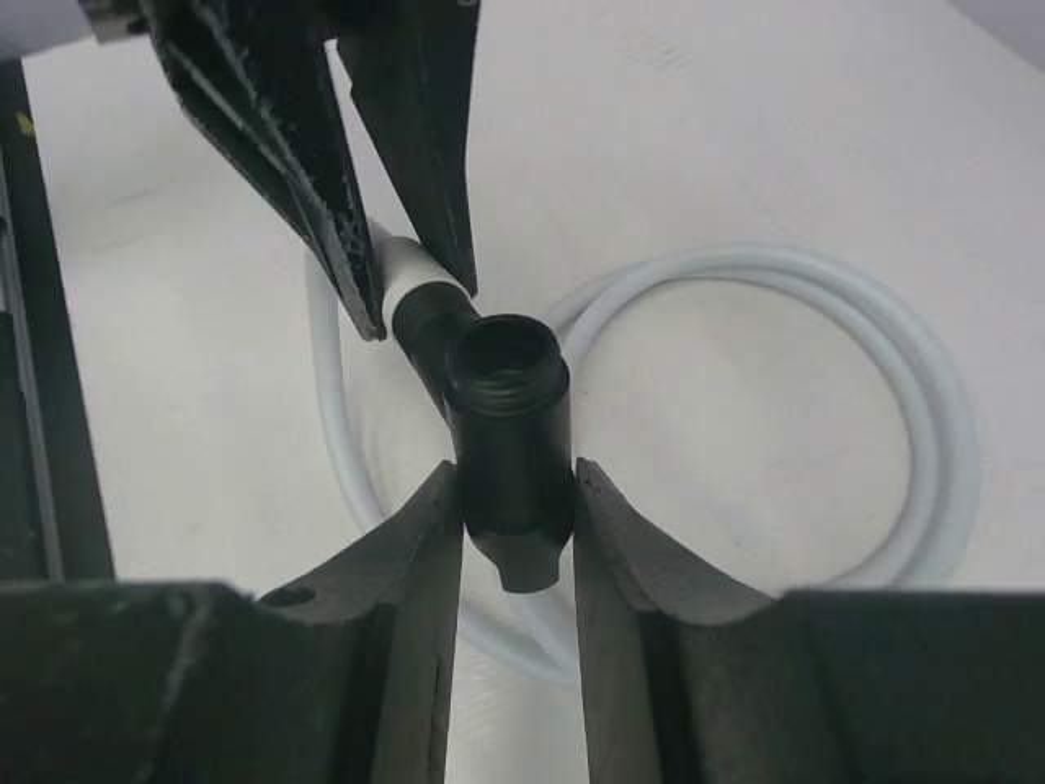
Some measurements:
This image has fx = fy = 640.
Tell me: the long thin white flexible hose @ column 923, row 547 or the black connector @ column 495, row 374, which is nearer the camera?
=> Between the long thin white flexible hose @ column 923, row 547 and the black connector @ column 495, row 374, the one that comes first in depth is the black connector.
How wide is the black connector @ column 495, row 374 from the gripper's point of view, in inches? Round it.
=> The width of the black connector @ column 495, row 374 is 1 in.
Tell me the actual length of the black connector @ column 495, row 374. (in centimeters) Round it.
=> Tip to tip, the black connector @ column 495, row 374 measures about 7 cm.
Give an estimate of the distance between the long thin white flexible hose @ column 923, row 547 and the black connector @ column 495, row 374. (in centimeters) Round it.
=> The long thin white flexible hose @ column 923, row 547 and the black connector @ column 495, row 374 sit about 29 cm from each other.
